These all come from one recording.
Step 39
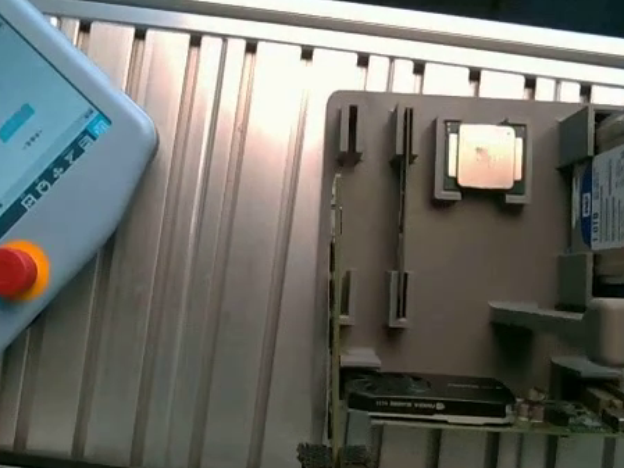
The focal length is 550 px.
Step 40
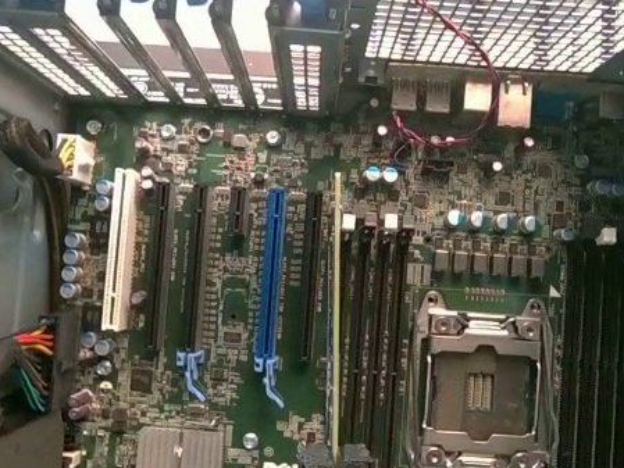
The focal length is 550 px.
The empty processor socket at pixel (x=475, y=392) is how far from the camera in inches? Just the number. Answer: 11.5
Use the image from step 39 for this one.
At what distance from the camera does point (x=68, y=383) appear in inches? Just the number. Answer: 14.4
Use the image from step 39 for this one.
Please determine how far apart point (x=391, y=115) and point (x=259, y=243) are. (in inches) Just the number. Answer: 5.0
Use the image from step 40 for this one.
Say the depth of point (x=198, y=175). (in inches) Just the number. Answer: 12.0
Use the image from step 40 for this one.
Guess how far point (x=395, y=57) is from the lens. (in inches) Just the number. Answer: 10.6
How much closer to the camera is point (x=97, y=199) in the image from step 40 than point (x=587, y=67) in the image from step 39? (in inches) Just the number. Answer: 3.8
